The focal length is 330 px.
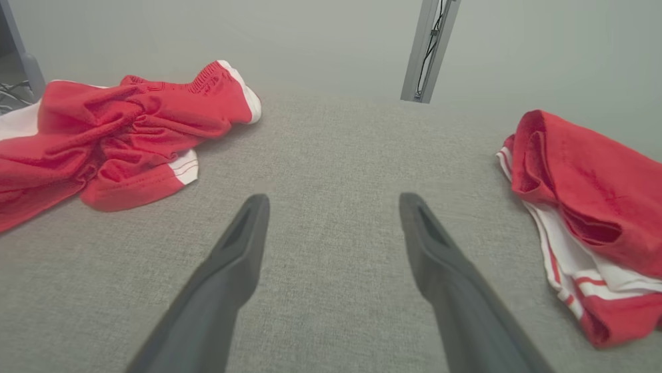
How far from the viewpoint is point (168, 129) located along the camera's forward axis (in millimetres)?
253

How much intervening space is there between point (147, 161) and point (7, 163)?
81 mm

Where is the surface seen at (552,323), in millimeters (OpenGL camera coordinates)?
(127, -79, -184)

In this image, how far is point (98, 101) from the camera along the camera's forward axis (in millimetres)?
238

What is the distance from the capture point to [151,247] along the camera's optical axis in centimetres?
20.4

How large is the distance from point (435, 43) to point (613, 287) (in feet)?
2.041

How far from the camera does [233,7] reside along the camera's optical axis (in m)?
0.688

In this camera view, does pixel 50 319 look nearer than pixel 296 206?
Yes

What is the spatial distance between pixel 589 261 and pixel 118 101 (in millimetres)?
355

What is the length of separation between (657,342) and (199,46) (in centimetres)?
85.9

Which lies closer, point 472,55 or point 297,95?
point 297,95

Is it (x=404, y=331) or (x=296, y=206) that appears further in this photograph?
(x=296, y=206)

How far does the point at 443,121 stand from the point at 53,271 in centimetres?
38.4

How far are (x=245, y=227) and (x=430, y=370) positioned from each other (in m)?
0.131

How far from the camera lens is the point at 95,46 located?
78.5cm

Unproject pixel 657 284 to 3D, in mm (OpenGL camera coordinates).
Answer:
(199, -60, -188)

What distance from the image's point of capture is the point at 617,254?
18.8cm

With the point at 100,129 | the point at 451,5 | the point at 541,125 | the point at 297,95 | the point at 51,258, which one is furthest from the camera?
the point at 451,5

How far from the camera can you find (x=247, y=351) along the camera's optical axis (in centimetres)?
16.3

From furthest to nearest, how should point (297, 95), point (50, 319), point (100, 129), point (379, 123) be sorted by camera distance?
point (297, 95), point (379, 123), point (100, 129), point (50, 319)

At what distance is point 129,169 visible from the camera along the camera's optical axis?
22.6 centimetres

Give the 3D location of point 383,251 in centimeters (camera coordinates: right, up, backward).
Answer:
(3.4, -4.2, -21.3)

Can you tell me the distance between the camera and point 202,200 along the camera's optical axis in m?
0.237
